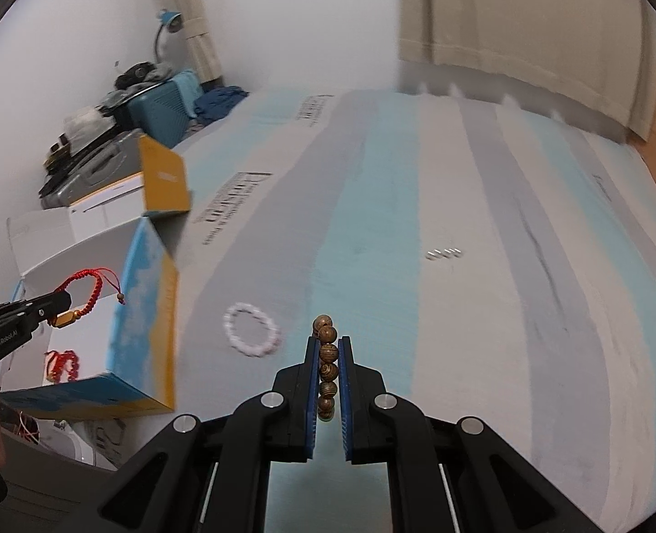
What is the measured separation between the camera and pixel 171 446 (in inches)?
1.90

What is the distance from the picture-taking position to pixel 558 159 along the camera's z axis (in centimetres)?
61.1

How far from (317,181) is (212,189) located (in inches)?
9.84

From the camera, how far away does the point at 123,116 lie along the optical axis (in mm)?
768

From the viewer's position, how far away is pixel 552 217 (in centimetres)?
43.8

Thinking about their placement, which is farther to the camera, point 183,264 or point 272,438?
point 183,264

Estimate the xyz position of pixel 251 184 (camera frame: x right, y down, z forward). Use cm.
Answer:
(-17.0, -18.3, 58.8)

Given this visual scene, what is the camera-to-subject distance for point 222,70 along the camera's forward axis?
1.05 metres

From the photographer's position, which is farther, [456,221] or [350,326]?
[456,221]

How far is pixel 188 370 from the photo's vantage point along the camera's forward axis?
0.29 meters

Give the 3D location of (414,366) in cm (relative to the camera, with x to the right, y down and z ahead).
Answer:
(9.3, 10.8, 27.9)

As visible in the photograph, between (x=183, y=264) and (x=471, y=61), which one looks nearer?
(x=183, y=264)

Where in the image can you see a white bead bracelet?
(252, 329)

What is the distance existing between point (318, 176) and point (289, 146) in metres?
0.21

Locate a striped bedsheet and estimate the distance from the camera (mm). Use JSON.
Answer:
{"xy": [483, 299], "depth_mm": 325}

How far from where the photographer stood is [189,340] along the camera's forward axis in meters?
0.32

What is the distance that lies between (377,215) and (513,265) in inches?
9.52

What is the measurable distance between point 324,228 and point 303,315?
0.17 meters

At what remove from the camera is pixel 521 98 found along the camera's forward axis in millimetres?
829
